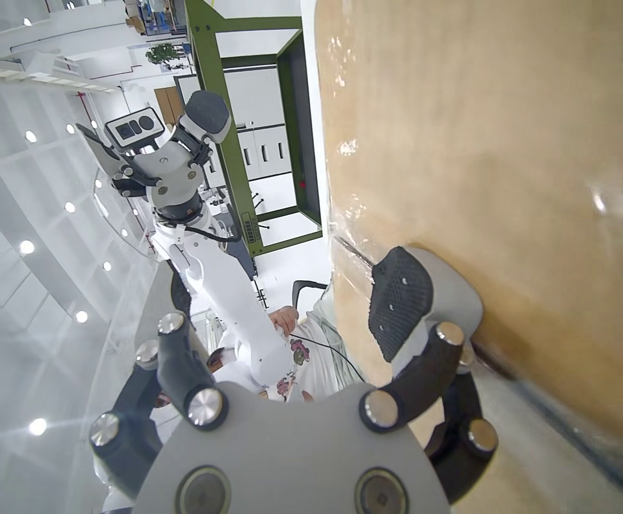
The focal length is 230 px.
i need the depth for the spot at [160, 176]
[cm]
Estimated at 25 cm.
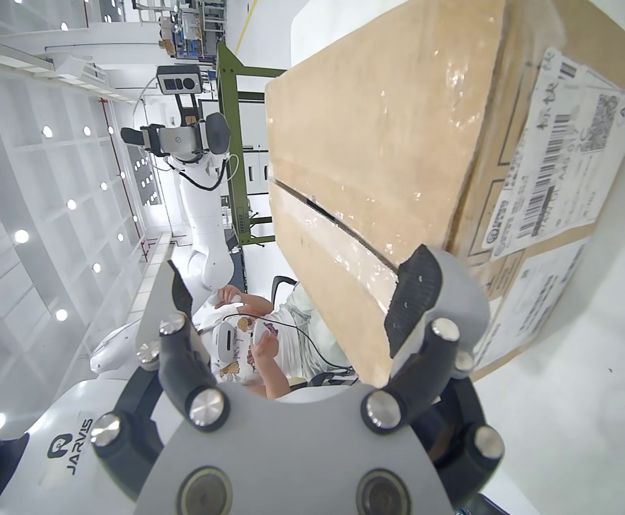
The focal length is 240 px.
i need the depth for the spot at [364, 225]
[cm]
Estimated at 14 cm.
